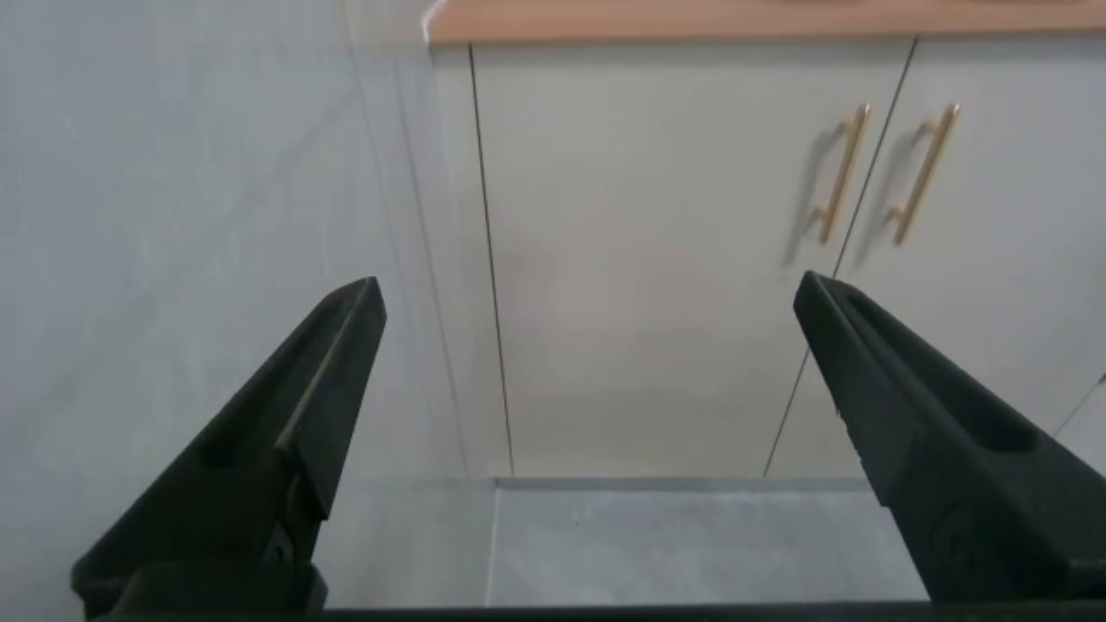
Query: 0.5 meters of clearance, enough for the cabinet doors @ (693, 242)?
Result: Yep
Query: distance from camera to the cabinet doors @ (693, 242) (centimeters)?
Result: 61.3 centimeters
